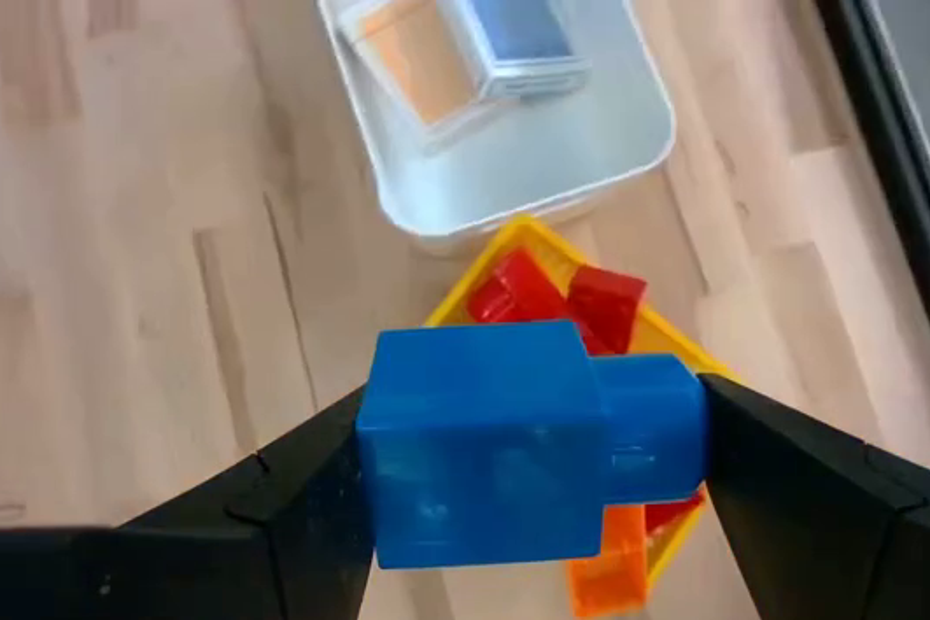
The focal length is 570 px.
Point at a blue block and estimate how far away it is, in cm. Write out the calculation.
Pixel: (508, 443)
Edge pixels: (361, 452), (704, 431)
Size in the image = √((704 − 361)² + (452 − 431)²) = 344 px
Actual size ≈ 5.5 cm
Depth = focal length × actual size ÷ size in the image = 570 × 5.5 ÷ 344 = 9.1 cm
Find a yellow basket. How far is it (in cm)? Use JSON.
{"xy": [655, 338], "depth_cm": 27.2}
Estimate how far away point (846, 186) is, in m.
0.347
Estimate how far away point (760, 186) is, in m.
0.343
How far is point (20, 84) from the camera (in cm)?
31.9
